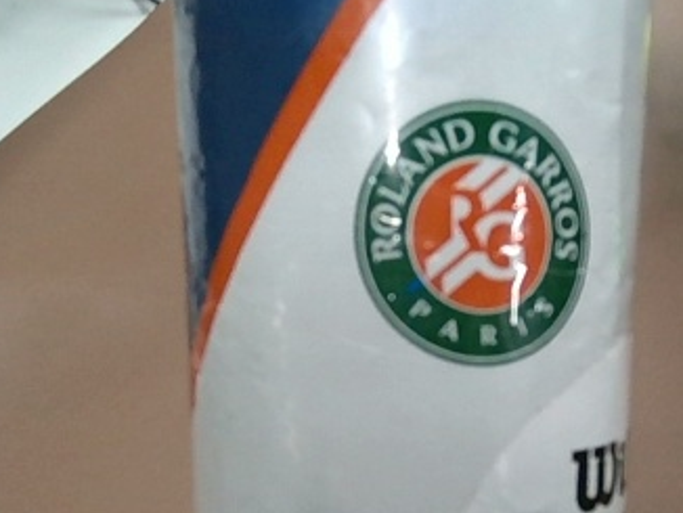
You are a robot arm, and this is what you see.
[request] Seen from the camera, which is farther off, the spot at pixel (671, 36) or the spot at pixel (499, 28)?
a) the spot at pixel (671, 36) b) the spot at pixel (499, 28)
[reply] a)
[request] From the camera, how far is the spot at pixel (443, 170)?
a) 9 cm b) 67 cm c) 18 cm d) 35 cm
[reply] a)
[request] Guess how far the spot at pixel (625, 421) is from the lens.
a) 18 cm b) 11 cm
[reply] b)
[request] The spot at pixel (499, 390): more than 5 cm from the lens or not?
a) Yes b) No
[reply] a)
